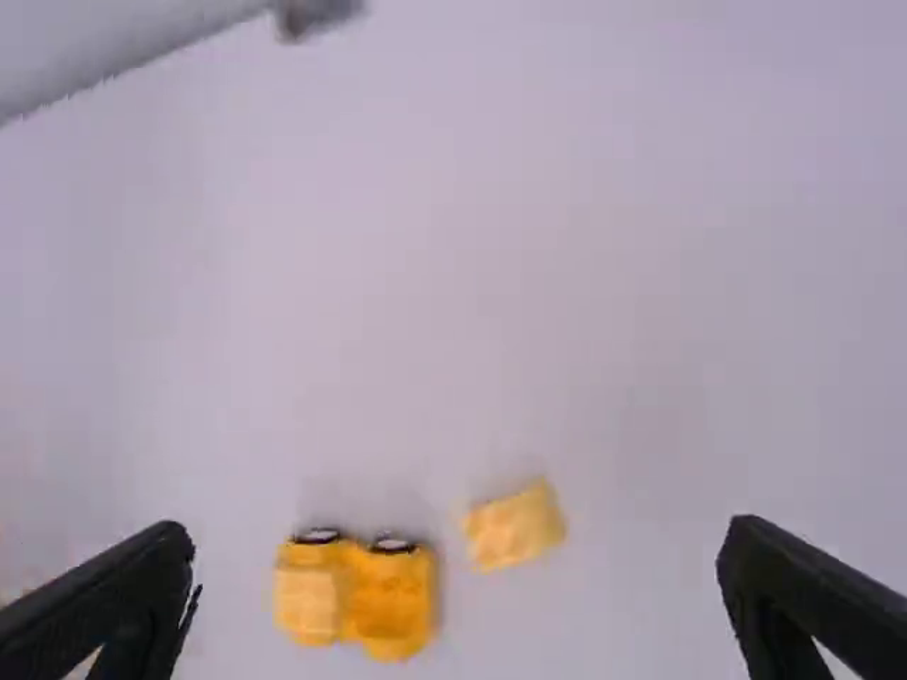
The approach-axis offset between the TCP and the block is 148 millimeters.
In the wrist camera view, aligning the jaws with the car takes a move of 57 millimeters left and 179 millimeters down.
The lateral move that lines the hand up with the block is 29 millimeters right.
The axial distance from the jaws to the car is 144 millimeters.
